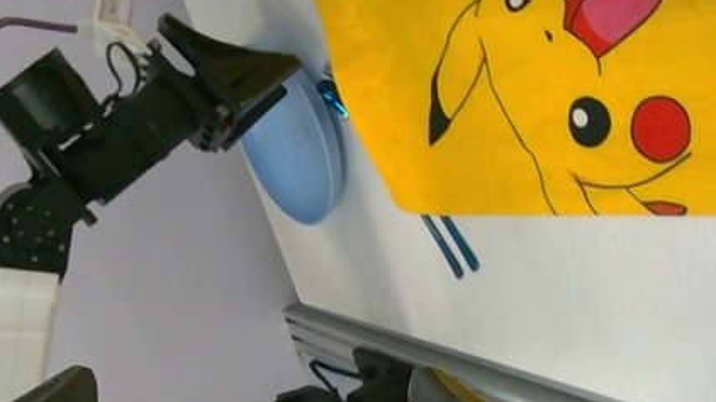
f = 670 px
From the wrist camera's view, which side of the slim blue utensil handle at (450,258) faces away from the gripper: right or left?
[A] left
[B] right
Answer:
B
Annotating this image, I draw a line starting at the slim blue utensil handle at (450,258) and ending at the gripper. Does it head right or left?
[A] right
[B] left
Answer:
B
